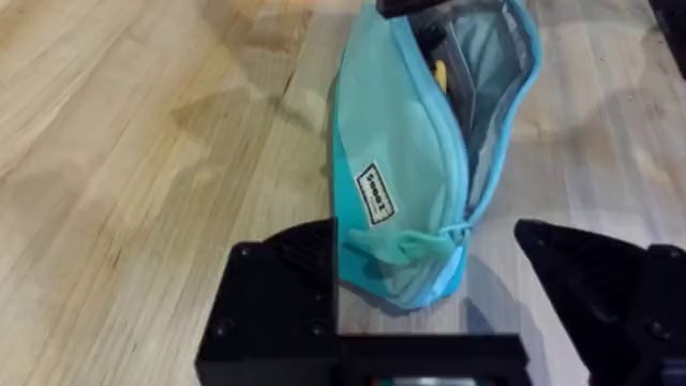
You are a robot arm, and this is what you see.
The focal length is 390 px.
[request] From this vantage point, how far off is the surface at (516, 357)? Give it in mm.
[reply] 99mm.
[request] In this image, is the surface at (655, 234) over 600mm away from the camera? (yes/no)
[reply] No.
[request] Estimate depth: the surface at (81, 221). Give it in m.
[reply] 0.226m.
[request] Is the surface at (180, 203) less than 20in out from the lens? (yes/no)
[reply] Yes.
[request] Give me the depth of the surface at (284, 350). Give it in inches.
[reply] 4.3in.
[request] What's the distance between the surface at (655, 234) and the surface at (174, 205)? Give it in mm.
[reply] 340mm.
